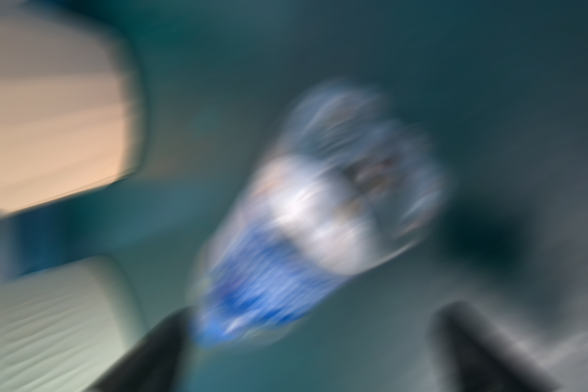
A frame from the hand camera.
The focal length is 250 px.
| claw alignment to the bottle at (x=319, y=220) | 0.5 cm to the right; 3.9 cm up. |
